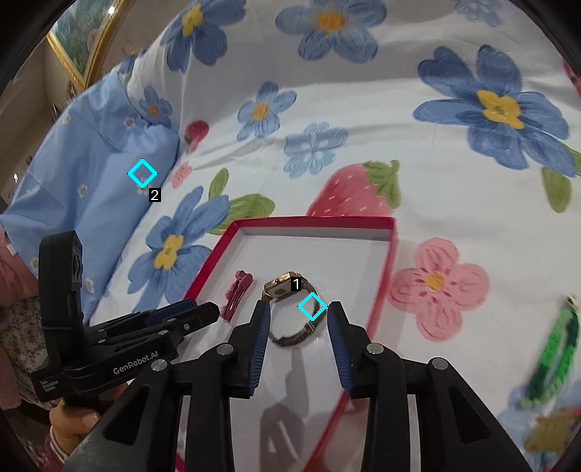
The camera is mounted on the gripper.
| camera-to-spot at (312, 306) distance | 19.2 cm |
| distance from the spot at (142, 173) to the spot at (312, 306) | 59.0 cm |
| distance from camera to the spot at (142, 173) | 49.0 cm |
